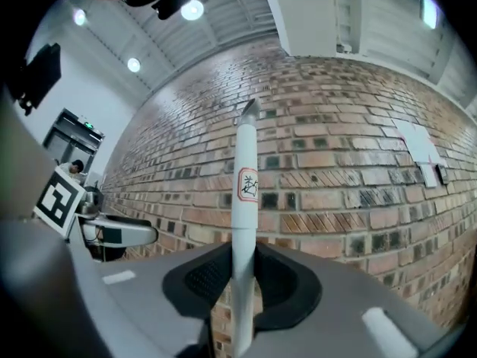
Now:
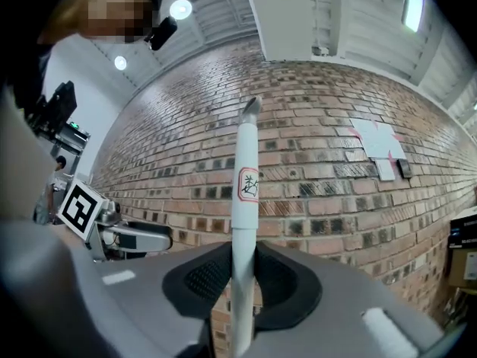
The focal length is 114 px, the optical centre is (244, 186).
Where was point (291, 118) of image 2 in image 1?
[336, 113]
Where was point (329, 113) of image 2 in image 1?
[372, 112]
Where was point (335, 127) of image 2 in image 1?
[380, 127]
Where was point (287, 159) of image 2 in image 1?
[341, 160]
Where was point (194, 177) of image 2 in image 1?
[222, 179]
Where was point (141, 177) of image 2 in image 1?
[155, 178]
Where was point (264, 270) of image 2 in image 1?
on the gripper
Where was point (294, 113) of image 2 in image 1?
[338, 109]
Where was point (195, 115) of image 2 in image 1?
[219, 109]
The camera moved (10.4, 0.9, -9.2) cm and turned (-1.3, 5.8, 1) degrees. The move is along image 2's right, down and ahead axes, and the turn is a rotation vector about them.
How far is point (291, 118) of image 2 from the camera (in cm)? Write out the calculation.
In image 1: (336, 113)
Lens distortion: too large to triangulate
Estimated depth ≈ 45.0 cm
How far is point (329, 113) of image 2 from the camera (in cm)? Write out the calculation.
In image 1: (372, 112)
Lens distortion: too large to triangulate
Estimated depth ≈ 40.8 cm
